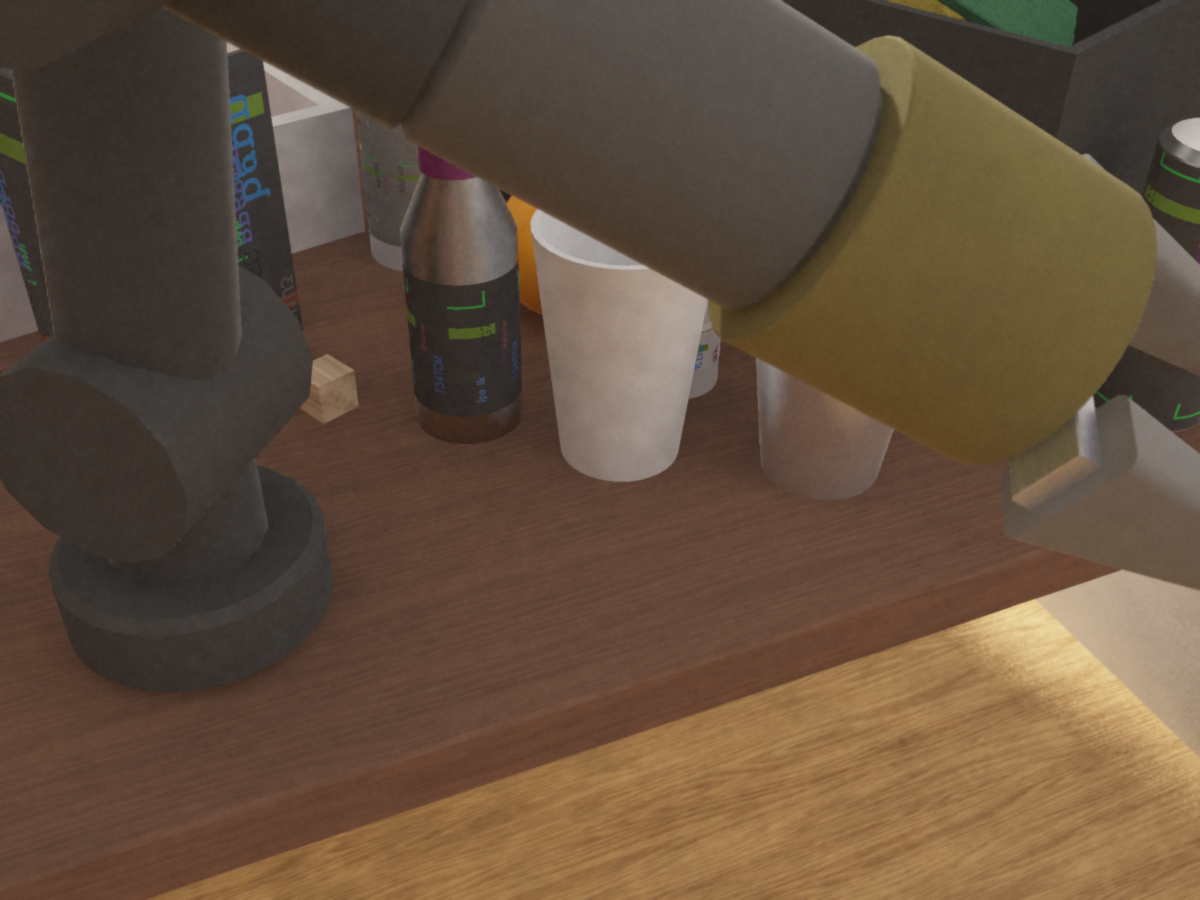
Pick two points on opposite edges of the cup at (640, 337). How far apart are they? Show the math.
True size ≈ 6.3 cm
Edges: (548, 350), (701, 329)
Size in the image = √((701 − 548)² + (350 − 329)²) = 154 px
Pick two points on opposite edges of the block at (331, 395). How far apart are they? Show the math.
True size ≈ 2.9 cm
Edges: (324, 423), (341, 362)
Size in the image = √((341 − 324)² + (423 − 362)²) = 63 px
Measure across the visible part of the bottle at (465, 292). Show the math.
True size ≈ 4.8 cm
Edges: (405, 295), (519, 291)
Size in the image = √((519 − 405)² + (295 − 291)²) = 114 px
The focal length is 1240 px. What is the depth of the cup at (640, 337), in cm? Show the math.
Distance = focal length × true size / size in the image = 1240 × 6.3 / 154 = 50.7 cm
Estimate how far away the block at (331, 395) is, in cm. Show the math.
Distance = focal length × true size / size in the image = 1240 × 2.9 / 63 = 57.1 cm
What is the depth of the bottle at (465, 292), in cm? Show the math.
Distance = focal length × true size / size in the image = 1240 × 4.8 / 114 = 52.2 cm
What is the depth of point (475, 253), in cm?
50.5
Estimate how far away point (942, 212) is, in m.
0.228
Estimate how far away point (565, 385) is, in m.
0.517
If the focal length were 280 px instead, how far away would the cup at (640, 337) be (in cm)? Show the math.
Distance = focal length × true size / size in the image = 280 × 6.3 / 154 = 11.5 cm
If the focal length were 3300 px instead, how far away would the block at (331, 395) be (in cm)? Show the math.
Distance = focal length × true size / size in the image = 3300 × 2.9 / 63 = 151.9 cm
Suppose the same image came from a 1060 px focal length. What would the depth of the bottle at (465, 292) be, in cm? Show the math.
Distance = focal length × true size / size in the image = 1060 × 4.8 / 114 = 44.6 cm
